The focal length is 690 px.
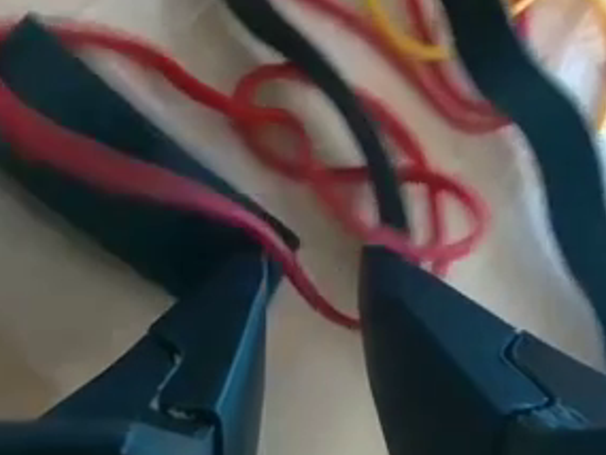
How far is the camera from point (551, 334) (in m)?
0.158

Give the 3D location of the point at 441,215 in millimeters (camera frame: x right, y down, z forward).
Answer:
(27, -3, 141)

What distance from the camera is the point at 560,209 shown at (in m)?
0.157

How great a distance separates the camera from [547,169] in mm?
154

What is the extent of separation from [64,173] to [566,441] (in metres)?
0.072

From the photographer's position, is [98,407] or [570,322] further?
[570,322]

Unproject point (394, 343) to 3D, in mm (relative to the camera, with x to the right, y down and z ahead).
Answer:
(12, 15, 92)

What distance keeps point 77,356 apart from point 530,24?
13.4 centimetres

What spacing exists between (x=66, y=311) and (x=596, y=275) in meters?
0.116

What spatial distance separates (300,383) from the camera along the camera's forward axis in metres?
0.120

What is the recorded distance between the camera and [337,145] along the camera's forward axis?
131 mm

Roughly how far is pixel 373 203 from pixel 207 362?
68 mm

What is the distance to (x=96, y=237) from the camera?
10.1cm

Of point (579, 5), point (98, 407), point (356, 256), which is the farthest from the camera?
point (579, 5)

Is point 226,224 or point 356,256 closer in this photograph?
point 226,224

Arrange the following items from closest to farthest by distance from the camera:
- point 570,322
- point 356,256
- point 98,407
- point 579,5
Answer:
point 98,407 < point 356,256 < point 570,322 < point 579,5

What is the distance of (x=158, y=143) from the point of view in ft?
0.344

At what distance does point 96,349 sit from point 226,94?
4.7 cm

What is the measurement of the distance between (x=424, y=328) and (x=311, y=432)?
4.7cm

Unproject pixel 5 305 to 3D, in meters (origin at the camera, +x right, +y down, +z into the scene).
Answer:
(-0.041, 0.011, 0.095)

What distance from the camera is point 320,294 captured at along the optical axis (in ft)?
0.409

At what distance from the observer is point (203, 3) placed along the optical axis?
0.393 ft

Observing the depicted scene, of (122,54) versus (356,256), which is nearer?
(122,54)
